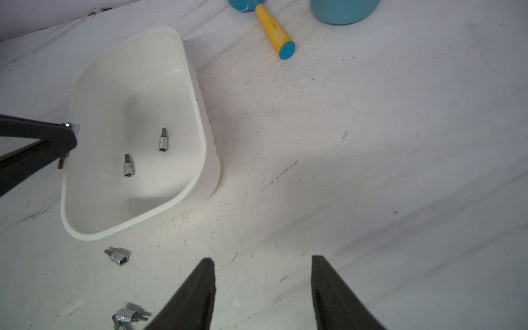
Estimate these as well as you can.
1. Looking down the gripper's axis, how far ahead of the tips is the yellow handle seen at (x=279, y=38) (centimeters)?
24.1 centimeters
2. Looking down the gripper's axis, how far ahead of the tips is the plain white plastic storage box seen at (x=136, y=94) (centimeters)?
26.0 centimeters
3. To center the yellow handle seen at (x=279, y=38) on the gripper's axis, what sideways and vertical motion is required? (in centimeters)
2.3 centimeters to the right, 11.5 centimeters up
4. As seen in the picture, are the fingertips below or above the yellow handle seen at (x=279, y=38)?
below
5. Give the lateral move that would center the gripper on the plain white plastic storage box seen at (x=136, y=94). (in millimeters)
212 millimeters to the left
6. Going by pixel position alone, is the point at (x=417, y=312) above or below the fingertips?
below
